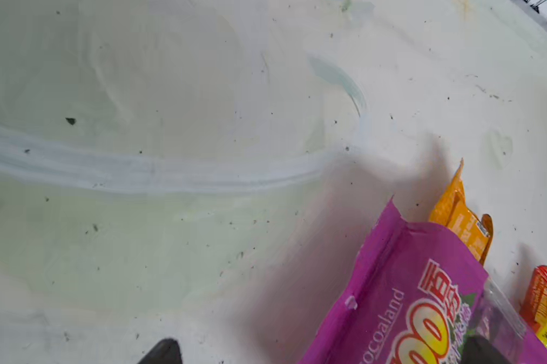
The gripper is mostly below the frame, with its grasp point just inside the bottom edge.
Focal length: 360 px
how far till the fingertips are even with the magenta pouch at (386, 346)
51 mm.
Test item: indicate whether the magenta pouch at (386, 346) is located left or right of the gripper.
Right.
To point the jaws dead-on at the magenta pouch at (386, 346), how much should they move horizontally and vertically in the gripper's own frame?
Right: 28 mm and down: 62 mm.
